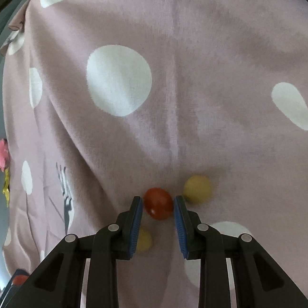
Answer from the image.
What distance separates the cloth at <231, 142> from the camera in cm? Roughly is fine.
The distance between the lens and the cloth at <231, 142> is 12 centimeters.
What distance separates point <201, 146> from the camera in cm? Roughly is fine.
The distance between the lens and point <201, 146> is 12 centimeters.
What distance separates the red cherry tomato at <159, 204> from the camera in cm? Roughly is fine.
The distance between the lens and the red cherry tomato at <159, 204> is 11 centimeters.
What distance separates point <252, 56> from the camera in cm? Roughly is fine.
The distance between the lens and point <252, 56> is 11 centimeters.
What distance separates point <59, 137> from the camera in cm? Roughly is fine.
The distance between the lens and point <59, 137> is 12 centimeters.
